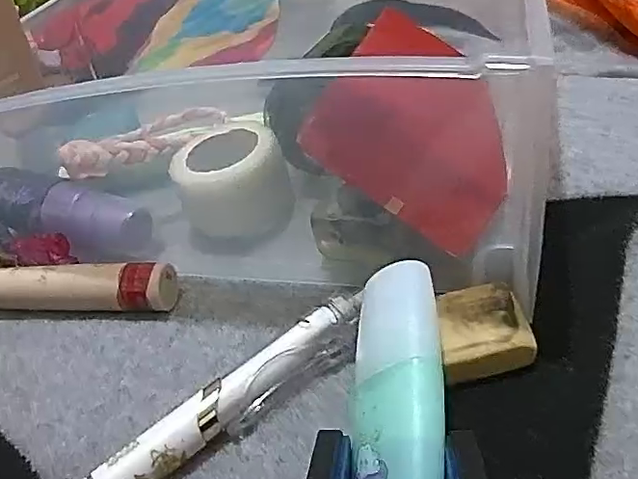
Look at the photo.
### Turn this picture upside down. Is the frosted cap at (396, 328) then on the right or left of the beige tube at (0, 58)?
left

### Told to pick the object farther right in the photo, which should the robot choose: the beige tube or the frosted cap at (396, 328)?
the frosted cap

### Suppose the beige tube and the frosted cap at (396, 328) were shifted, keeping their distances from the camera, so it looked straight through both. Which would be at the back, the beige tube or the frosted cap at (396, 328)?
the beige tube

